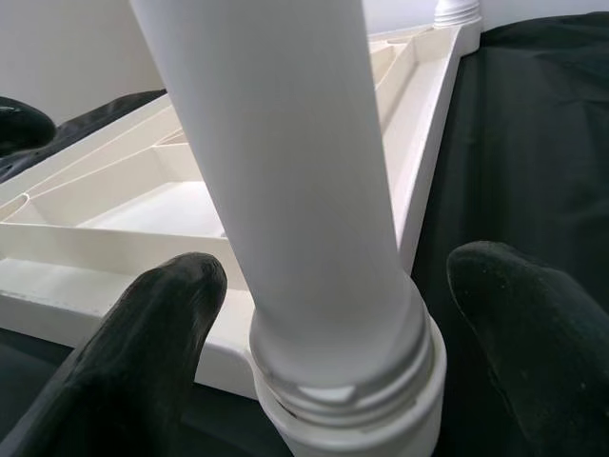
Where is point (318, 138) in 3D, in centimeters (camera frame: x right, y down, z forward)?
(0.2, -1.4, 6.3)

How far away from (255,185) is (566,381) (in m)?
0.060

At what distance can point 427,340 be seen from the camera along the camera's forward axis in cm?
8.8

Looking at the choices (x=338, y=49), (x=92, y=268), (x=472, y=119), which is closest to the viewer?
(x=338, y=49)

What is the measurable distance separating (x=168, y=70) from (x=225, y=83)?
11 millimetres

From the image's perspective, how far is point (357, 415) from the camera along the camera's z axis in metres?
0.082

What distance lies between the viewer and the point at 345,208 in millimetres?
69

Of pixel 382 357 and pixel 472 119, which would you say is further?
pixel 472 119

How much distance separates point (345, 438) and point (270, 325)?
0.029 m

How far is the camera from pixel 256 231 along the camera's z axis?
0.073m

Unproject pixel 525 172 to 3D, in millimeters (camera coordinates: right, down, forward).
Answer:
(122, -29, 210)

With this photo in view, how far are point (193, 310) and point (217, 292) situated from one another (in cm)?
1.2

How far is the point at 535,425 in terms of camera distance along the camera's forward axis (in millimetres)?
66

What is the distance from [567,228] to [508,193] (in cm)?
3.7

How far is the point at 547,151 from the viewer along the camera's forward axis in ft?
0.730

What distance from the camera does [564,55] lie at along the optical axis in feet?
1.192

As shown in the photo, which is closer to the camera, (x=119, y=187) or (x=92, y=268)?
(x=92, y=268)

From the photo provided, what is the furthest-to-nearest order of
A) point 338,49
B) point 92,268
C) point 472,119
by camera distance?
point 472,119 → point 92,268 → point 338,49

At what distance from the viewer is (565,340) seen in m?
0.061

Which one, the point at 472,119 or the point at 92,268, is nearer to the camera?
the point at 92,268

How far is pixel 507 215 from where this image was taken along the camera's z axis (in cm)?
18.3

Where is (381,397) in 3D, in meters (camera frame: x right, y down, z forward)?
(0.016, 0.037, 0.081)

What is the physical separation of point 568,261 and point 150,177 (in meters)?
0.278
